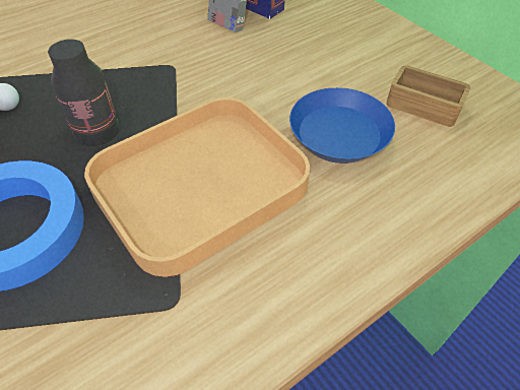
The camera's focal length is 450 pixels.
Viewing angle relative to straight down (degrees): 39
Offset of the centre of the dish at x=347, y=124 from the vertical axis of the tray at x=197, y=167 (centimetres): 15.1
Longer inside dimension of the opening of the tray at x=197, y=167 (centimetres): 16.3
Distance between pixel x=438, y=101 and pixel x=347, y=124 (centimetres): 9.2
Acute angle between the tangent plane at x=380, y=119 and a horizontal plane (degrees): 56
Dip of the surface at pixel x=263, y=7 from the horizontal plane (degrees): 90
